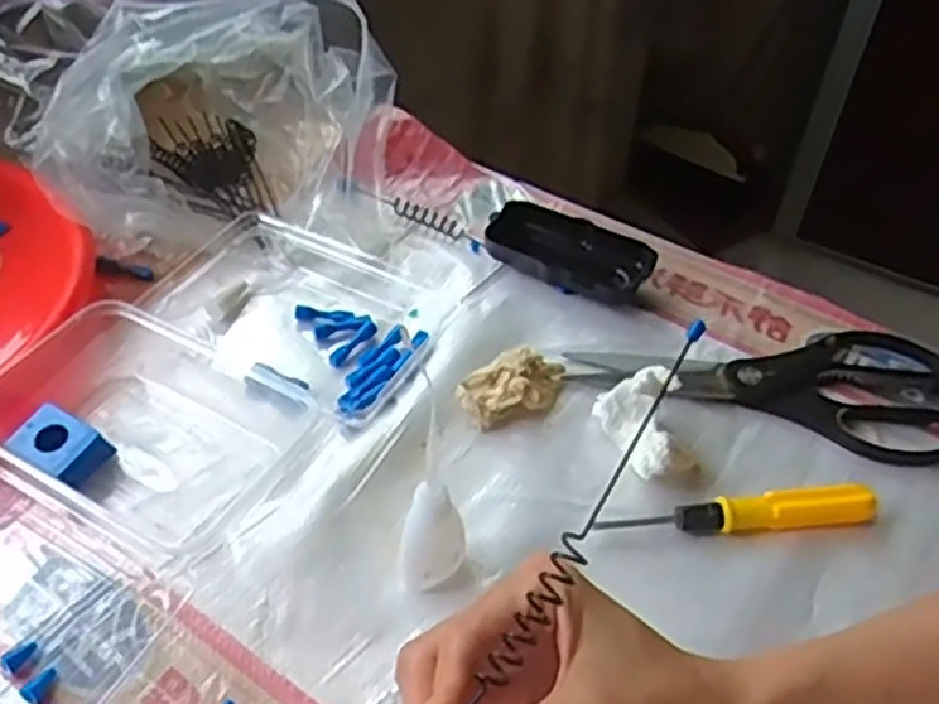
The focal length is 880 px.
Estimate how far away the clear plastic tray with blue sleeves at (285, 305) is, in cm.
54.9
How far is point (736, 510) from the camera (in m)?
0.44
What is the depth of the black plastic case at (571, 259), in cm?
58.1
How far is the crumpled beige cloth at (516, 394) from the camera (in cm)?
50.1
